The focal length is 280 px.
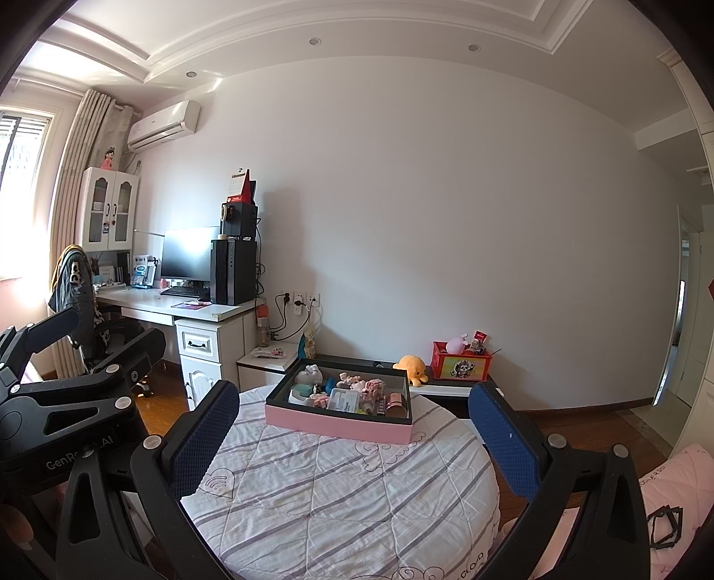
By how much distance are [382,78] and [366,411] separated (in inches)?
80.79

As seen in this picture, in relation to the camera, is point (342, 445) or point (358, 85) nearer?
point (342, 445)

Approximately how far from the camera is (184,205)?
1.77m

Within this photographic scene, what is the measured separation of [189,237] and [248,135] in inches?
33.61

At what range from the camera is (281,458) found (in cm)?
40.1

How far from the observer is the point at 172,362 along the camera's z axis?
6.624 feet

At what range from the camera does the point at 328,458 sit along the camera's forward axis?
41.7 cm

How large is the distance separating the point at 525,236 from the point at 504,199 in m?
0.28

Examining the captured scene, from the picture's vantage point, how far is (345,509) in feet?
1.00

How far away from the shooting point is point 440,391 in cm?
134.3

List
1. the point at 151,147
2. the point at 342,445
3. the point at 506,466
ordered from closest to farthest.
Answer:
1. the point at 506,466
2. the point at 342,445
3. the point at 151,147

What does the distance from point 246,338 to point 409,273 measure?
41.57 inches

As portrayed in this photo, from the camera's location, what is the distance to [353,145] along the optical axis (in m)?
1.56

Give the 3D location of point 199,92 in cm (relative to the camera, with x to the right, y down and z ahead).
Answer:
(-136.9, -191.3, 161.6)

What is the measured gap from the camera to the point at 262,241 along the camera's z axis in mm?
1718

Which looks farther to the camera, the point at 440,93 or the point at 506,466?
the point at 440,93

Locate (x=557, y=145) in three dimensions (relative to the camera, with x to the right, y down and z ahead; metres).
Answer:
(1.526, -1.191, 1.343)

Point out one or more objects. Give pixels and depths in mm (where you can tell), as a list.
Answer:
- orange plush (413, 366)
- shallow pink box (338, 424): 479 mm
- striped quilted cloth (330, 490): 344 mm
- red toy box (462, 363): 1453 mm
